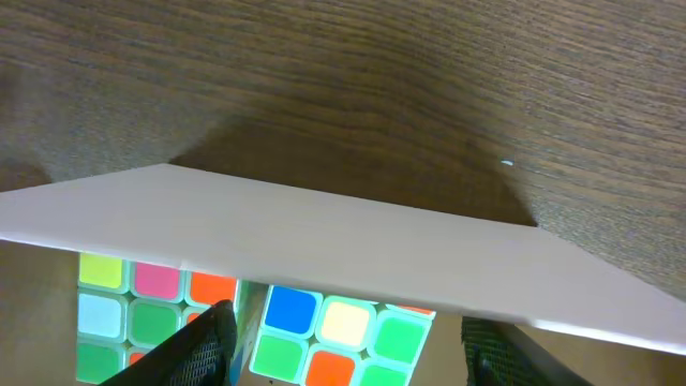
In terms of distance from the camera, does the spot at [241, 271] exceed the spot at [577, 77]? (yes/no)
No
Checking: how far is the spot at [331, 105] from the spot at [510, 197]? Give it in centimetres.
9.6 cm
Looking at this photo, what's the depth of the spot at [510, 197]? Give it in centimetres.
16.7 cm
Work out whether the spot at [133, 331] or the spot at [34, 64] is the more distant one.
The spot at [34, 64]
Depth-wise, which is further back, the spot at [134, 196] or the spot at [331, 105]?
The spot at [331, 105]
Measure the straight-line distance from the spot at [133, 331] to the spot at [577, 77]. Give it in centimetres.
21.0 cm
